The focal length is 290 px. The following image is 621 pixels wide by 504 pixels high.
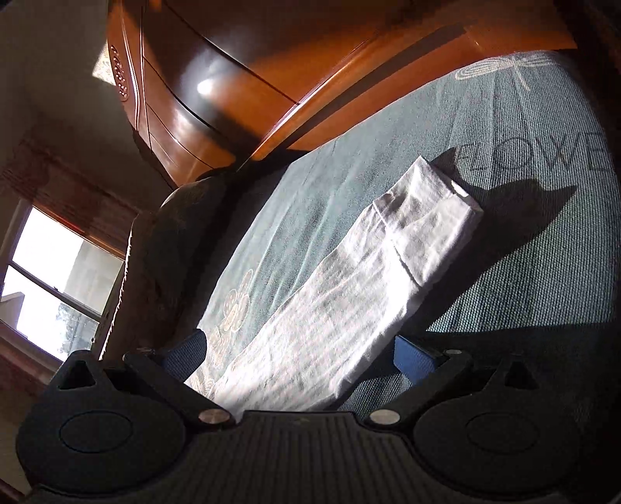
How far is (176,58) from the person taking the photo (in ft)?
1.354

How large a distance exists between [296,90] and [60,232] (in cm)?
272.7

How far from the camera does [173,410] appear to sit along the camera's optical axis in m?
0.061

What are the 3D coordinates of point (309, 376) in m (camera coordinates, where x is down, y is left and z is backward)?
(0.072, -0.007, -0.183)

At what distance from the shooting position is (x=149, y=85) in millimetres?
582

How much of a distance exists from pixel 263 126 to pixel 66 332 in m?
2.824

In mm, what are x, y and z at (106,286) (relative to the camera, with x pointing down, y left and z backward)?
(173, 1769, -2225)

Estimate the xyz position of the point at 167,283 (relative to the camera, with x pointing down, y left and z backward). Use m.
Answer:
(0.048, 0.388, -0.793)

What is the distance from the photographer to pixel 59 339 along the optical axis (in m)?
2.022

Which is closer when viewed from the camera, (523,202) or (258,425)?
(258,425)

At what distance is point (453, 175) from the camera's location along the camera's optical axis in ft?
0.491

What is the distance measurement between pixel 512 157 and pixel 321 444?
15.6 centimetres

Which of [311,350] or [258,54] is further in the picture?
[258,54]

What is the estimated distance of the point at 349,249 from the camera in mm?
209

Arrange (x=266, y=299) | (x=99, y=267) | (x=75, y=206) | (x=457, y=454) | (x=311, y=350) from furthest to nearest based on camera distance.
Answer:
1. (x=99, y=267)
2. (x=75, y=206)
3. (x=266, y=299)
4. (x=311, y=350)
5. (x=457, y=454)

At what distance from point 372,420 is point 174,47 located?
0.604 metres

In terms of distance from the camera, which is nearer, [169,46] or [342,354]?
[342,354]

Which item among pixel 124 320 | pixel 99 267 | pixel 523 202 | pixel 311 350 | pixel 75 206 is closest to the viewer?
pixel 523 202

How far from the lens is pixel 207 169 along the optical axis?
2.808ft

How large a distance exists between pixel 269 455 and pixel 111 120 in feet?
6.009

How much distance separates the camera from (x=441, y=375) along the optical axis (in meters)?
0.073

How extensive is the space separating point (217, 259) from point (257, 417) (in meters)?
0.634

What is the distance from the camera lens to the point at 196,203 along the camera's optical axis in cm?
79.5
